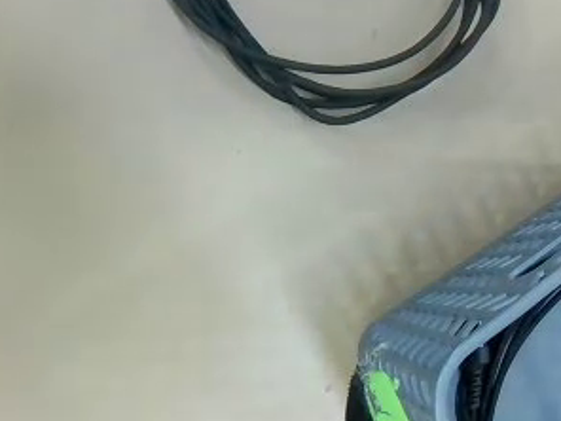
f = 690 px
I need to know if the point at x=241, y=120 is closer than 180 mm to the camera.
No
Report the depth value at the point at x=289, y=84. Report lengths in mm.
343 mm
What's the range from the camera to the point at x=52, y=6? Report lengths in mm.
329 mm
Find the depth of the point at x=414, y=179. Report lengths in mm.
363 mm
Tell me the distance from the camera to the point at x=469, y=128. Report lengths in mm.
370 mm
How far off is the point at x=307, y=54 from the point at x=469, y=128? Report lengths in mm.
98 mm
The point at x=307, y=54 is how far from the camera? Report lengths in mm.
354 mm
